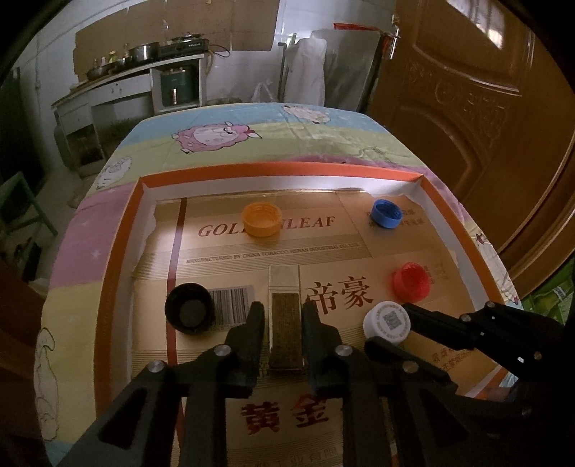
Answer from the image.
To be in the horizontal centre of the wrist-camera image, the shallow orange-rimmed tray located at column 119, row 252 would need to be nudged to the right.
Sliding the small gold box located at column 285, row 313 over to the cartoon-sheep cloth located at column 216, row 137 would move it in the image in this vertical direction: up.
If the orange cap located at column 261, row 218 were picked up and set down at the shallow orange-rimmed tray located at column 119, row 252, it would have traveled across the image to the left.
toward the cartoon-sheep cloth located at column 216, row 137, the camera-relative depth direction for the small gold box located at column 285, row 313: farther
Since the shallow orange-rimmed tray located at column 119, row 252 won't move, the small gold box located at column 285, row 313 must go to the left in the image to meet it.
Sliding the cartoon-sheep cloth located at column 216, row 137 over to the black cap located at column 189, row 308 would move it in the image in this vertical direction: down.
